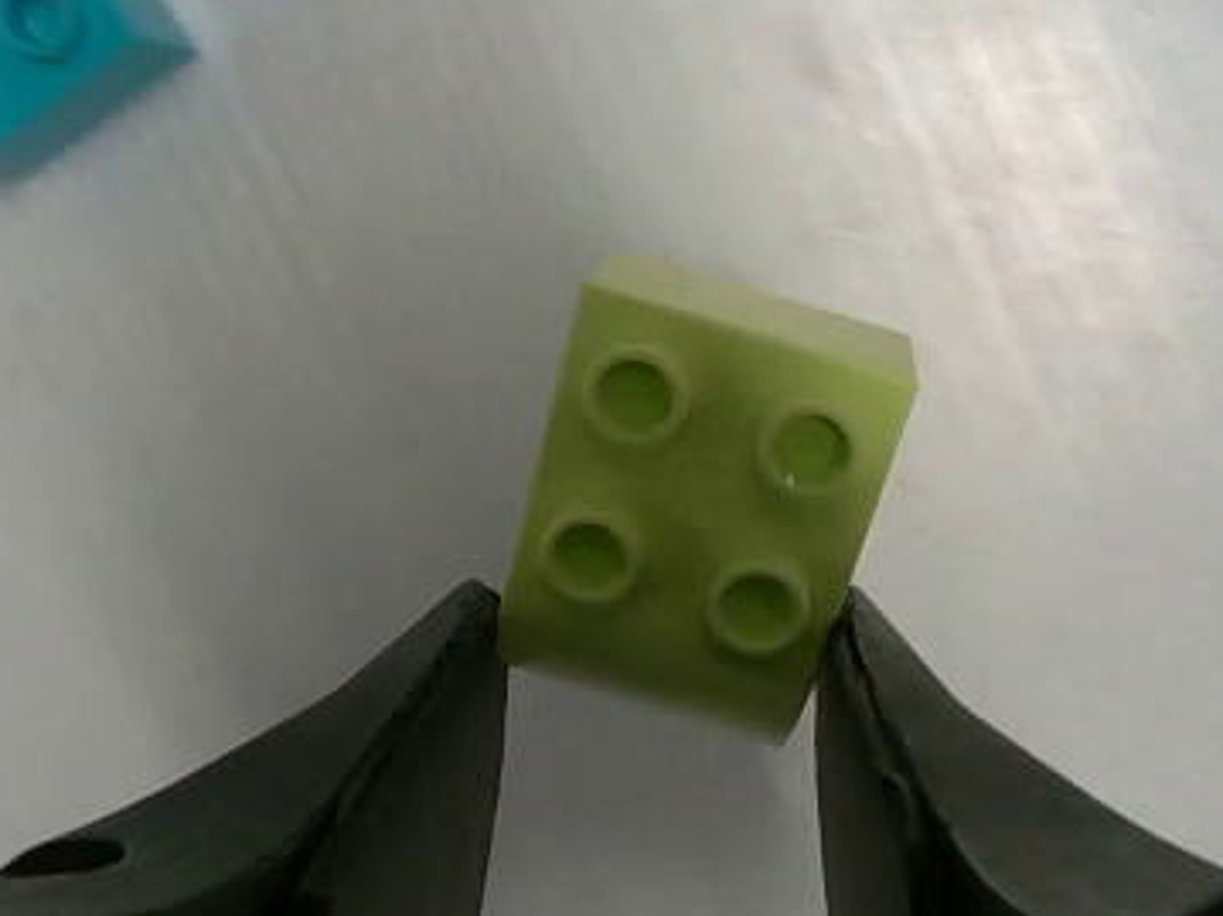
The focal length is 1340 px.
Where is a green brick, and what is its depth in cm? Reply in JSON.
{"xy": [730, 420], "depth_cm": 12.8}
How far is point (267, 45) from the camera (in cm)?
18.4
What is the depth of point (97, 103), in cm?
17.6
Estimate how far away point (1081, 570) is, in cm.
19.7
